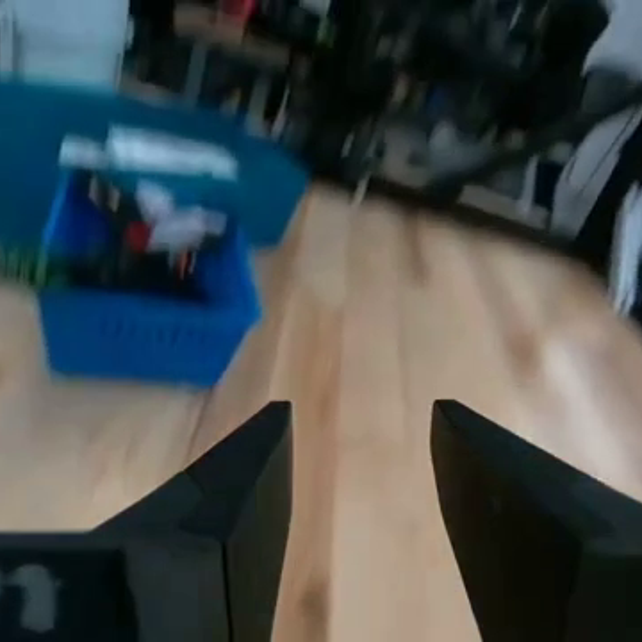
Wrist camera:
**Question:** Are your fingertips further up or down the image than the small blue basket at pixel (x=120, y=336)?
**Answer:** down

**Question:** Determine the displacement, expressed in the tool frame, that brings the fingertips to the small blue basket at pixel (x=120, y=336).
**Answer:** left 109 mm, down 48 mm and forward 174 mm

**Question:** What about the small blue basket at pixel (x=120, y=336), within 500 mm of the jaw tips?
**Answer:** yes

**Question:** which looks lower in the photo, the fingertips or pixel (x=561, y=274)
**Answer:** the fingertips

